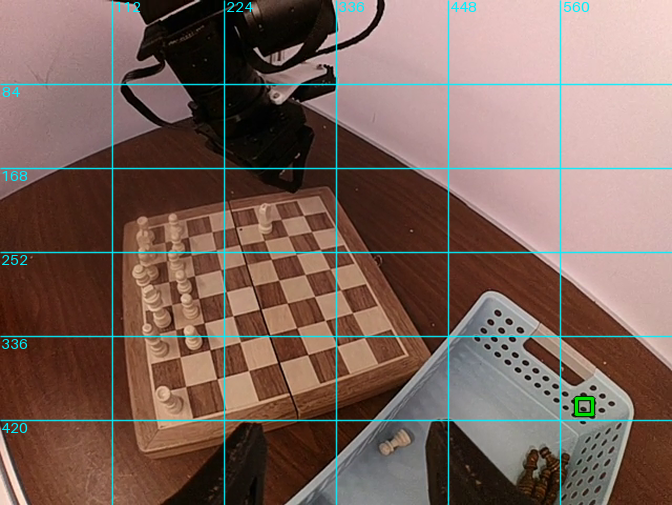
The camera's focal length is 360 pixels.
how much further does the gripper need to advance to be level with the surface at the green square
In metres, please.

0.137 metres

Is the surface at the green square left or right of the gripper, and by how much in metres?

Right 0.253 metres

